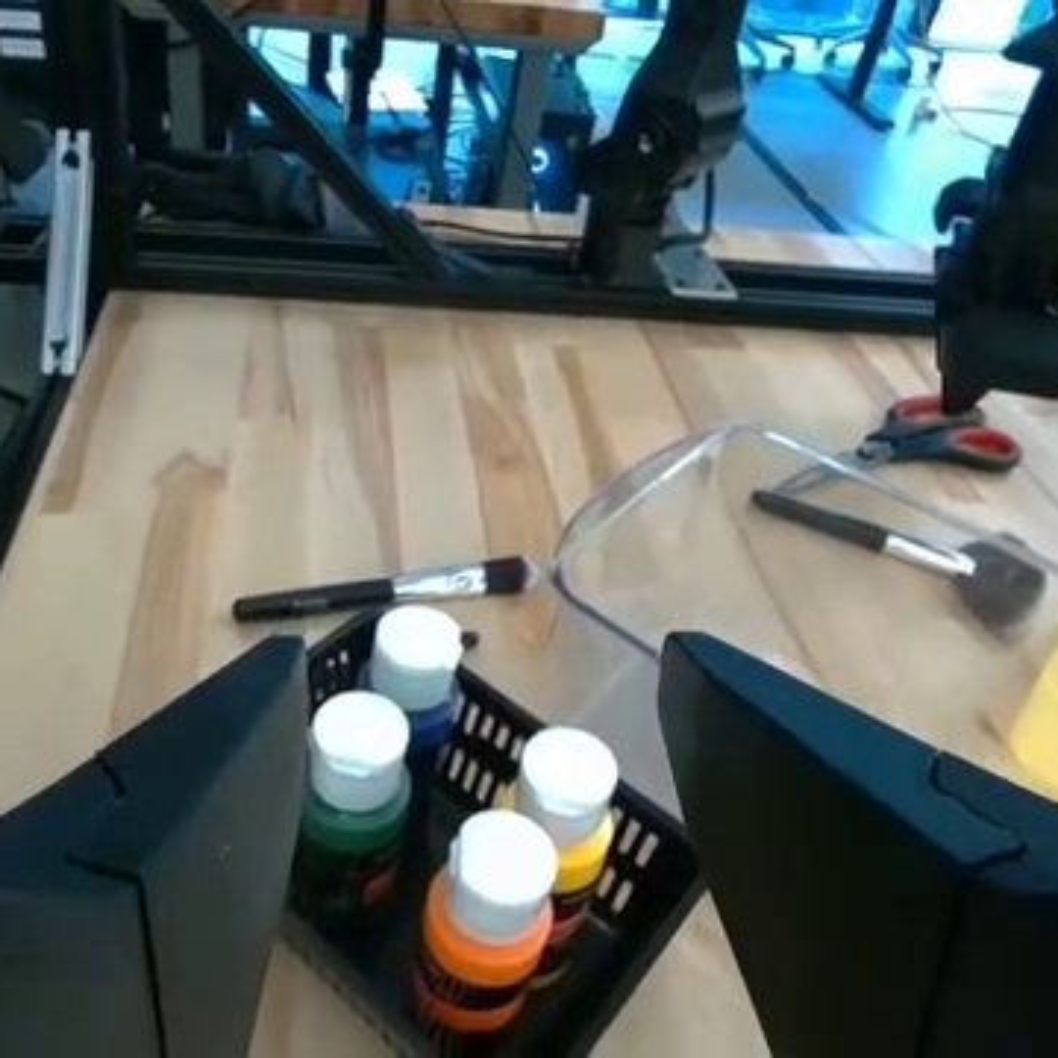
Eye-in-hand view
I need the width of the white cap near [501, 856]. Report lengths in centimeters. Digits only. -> 2.7
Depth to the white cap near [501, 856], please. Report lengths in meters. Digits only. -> 0.241
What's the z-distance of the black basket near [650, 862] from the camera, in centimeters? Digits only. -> 31.6
